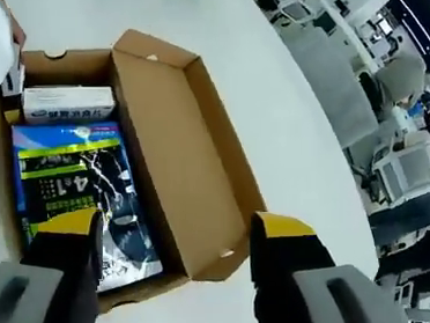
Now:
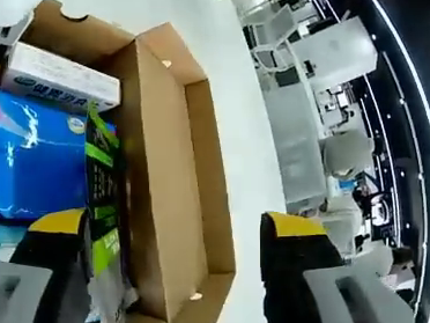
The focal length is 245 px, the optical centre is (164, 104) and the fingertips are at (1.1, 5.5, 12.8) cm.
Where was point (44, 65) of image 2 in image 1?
[47, 98]
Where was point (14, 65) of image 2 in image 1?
[27, 105]
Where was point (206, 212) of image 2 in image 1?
[231, 175]
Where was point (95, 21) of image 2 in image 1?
[73, 52]
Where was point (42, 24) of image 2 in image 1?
[38, 69]
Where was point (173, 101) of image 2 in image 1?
[170, 86]
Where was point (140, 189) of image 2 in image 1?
[144, 171]
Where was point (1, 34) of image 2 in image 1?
[8, 89]
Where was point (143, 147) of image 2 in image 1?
[136, 135]
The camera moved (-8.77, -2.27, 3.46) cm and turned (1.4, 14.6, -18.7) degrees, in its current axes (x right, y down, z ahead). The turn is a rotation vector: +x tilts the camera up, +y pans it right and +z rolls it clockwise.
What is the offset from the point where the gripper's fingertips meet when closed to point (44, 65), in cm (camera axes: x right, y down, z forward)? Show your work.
Match in image 1: (47, 98)
Lens distortion: significant, but it mostly cancels in the depth
Without the rotation = (47, 98) rotated by (-1.4, -14.6, 18.7) degrees = (-32, 48)
Disparity in x = -32 - 44 = -76 px
Pixels from centre = -32 - 164 = -196 px
Depth = (focal length × move right - pixels from centre × move ahead) / disparity = (245 × (-8.77) - (-196) × 3.46) / (-76) = (-2148.65 - (-678.16)) / (-76) = -1470.49 / (-76) = 19.3 cm
Right of the camera ≈ -10.4 cm
Down from the camera ≈ -3.4 cm
Offset = (right, down, depth) - fingertips = (-10.4, -3.4, 19.3) - (1.1, 5.5, 12.8) = (-11.5, -8.9, 6.5) cm
Between the fingers? no
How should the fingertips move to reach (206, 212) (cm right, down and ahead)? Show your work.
Match in image 1: (231, 175)
Lens distortion: significant, but it mostly cancels in the depth
Without the rotation = (231, 175) rotated by (-1.4, -14.6, 18.7) degrees = (142, 187)
Disparity in x = 142 - 206 = -64 px
Pixels from centre = 142 - 164 = -22 px
Depth = (focal length × move right - pixels from centre × move ahead) / disparity = (245 × (-8.77) - (-22) × 3.46) / (-64) = (-2148.65 - (-76.12)) / (-64) = -2072.53 / (-64) = 32.4 cm
Right of the camera ≈ 6.0 cm
Down from the camera ≈ 15.5 cm
Offset = (right, down, depth) - fingertips = (6.0, 15.5, 32.4) - (1.1, 5.5, 12.8) = (4.9, 10.0, 19.6) cm
Between the fingers? no
